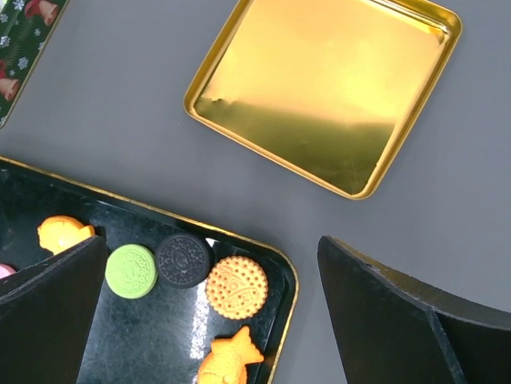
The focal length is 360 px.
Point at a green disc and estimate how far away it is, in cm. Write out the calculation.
Location: (130, 274)
Opposite edges: (131, 244), (131, 298)
Size in the image = 298 − 244 = 54 px
Real size ≈ 4.4 cm
Distance = focal length × real size ÷ size in the image = 360 × 4.4 ÷ 54 = 29.3 cm
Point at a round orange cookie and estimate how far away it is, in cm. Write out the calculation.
Location: (236, 288)
Opposite edges: (206, 288), (267, 288)
Size in the image = 267 − 206 = 61 px
Real size ≈ 4.7 cm
Distance = focal length × real size ÷ size in the image = 360 × 4.7 ÷ 61 = 27.7 cm
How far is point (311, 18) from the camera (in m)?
0.307
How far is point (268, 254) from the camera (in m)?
0.278
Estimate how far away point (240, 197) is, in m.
0.299
